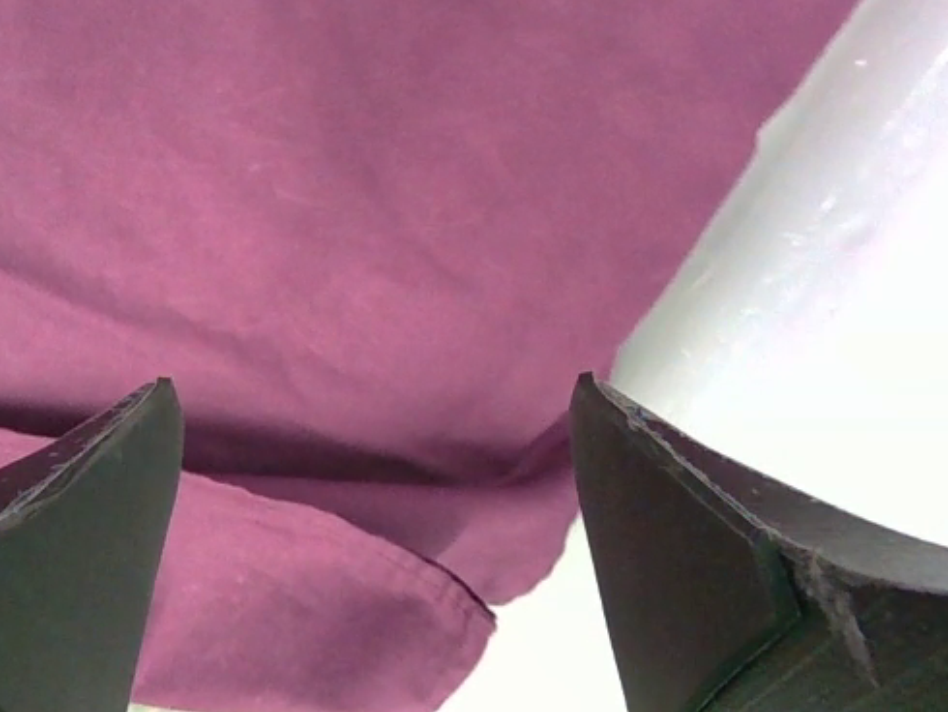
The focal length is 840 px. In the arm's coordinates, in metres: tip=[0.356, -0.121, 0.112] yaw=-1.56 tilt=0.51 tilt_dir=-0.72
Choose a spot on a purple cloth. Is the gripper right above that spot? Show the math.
Purple cloth: pixel (59, 118)
Where the gripper would land: (250, 198)
Error right in the picture ≈ -0.046 m
Error up in the picture ≈ 0.027 m
Picture right, in the arm's axes = (cos(yaw), sin(yaw)) = (cos(-1.56), sin(-1.56)) = (0.011, -1.000)
Picture up, in the arm's axes = (-sin(yaw), cos(yaw)) = (1.000, 0.011)
Move = error right * picture right + error up * picture up = -0.046 * (0.011, -1.000) + 0.027 * (1.000, 0.011) = (0.026, 0.046) m
New position = tip + move = (0.356, -0.121) + (0.026, 0.046) = (0.382, -0.075) m
Length of the move = sqrt(0.026^2 + 0.046^2) = 0.053 m
Lined up (within 0.02 m)? 0.053 >= 0.02, so no
